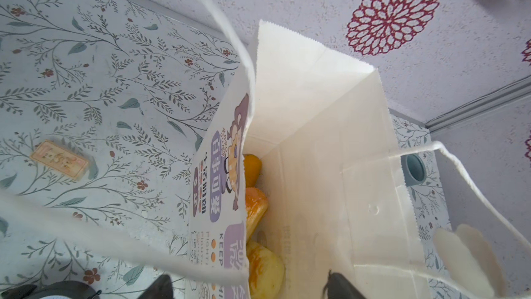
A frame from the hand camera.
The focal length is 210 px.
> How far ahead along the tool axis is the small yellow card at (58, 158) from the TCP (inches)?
7.9 in ahead.
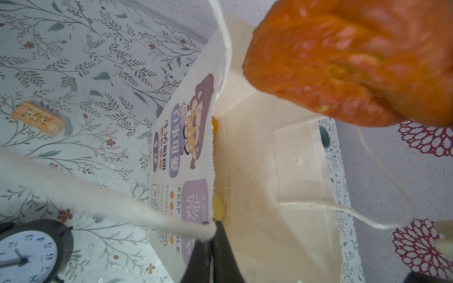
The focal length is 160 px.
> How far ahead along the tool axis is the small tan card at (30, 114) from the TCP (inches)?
7.3 in ahead.
